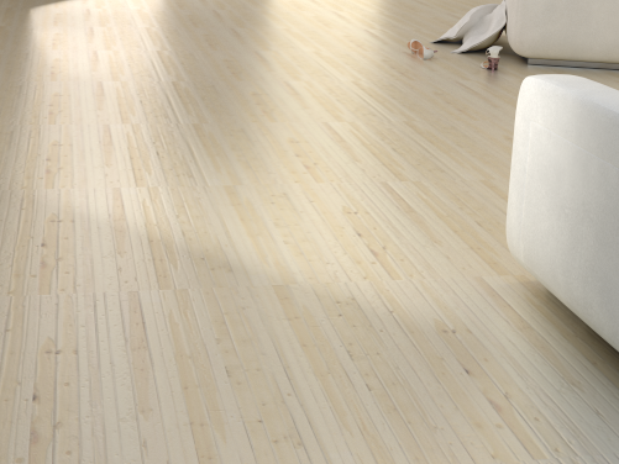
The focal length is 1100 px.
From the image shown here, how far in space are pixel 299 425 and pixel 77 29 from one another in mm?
5119

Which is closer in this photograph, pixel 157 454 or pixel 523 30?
pixel 157 454

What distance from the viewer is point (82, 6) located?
25.5 feet

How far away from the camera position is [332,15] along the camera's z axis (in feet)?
25.8

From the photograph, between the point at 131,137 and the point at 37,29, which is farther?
the point at 37,29

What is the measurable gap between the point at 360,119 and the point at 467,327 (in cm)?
218

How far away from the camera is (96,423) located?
2.10 m

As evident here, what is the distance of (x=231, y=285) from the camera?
2789mm

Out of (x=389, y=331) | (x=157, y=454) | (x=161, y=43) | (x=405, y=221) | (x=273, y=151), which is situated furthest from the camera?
(x=161, y=43)

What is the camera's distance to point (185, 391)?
2235 mm

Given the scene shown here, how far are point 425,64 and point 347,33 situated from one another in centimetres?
113

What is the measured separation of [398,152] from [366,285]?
140 centimetres

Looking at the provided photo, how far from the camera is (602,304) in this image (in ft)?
7.70

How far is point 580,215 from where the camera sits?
7.95 ft

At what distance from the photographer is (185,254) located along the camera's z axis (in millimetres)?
2987

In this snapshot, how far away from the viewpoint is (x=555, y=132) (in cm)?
253

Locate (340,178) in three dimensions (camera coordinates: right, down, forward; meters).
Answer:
(0.11, -0.19, 3.77)

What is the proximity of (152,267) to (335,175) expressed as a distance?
1.08m

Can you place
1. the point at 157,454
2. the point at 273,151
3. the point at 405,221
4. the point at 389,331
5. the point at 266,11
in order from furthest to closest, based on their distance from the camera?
the point at 266,11 > the point at 273,151 > the point at 405,221 > the point at 389,331 > the point at 157,454

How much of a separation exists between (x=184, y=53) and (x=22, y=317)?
3705 mm

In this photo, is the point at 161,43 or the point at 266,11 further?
the point at 266,11

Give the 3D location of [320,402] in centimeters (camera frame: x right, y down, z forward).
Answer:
(2, 34, 221)

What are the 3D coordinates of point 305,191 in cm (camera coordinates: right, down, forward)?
(-1, -13, 360)
